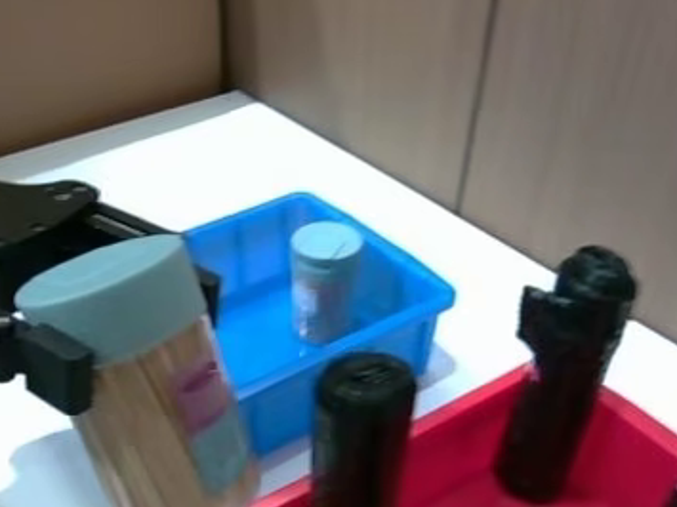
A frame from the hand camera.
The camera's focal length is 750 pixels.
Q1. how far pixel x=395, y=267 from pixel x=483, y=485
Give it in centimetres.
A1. Best guess: 16.4 centimetres.

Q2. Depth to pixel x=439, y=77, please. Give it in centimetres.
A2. Estimated at 70.9 centimetres.

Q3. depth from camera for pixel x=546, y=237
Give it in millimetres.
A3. I'd estimate 674 millimetres.

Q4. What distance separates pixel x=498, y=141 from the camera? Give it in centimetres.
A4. Pixel x=498, y=141 sits about 68.0 centimetres away.

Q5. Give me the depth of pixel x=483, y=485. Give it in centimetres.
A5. The camera is 47.0 centimetres from pixel x=483, y=485.

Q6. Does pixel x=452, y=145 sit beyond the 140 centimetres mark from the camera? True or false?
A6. false

